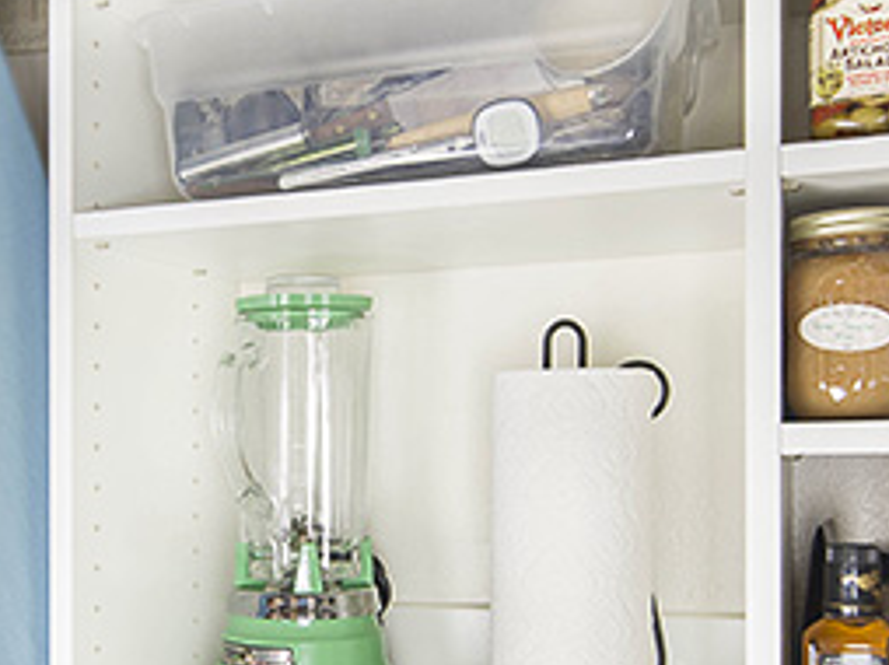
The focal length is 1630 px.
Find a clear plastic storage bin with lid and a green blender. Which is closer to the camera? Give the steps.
Clear plastic storage bin with lid: at (439, 71), depth ~ 117.1 cm
Green blender: at (302, 533), depth ~ 143.2 cm
Comparison: 117.1 < 143.2
Closer: clear plastic storage bin with lid
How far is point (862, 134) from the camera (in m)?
1.04
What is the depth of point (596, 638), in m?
1.22
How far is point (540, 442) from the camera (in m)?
1.23
